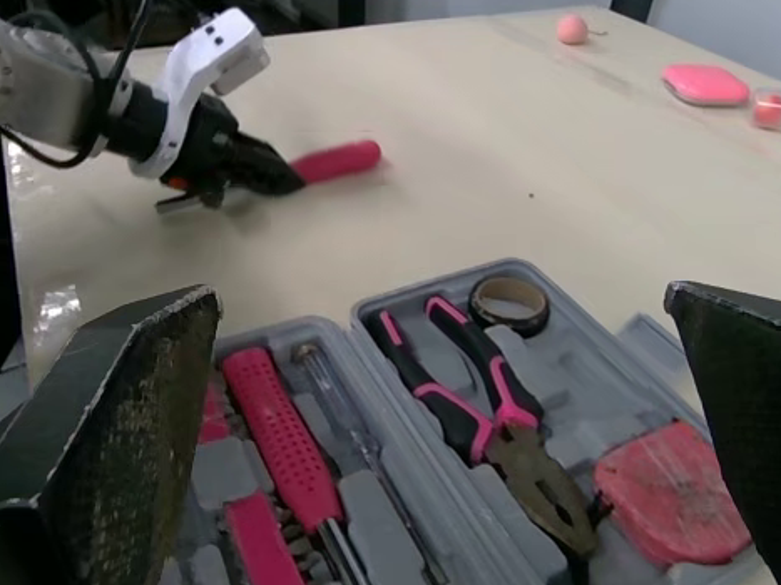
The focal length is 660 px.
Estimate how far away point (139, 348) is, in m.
0.07
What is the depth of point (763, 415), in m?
0.08
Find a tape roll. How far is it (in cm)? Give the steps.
Location: (512, 303)
Edge pixels: (470, 295), (548, 314)
Span in the image = √((548 − 470)² + (314 − 295)²) = 80 px
True span ≈ 4.4 cm
Distance from the camera = focal length × true span / span in the image = 660 × 4.4 / 80 = 36.3 cm
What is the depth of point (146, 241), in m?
0.42
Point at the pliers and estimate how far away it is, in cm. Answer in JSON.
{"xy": [505, 440], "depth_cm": 29.2}
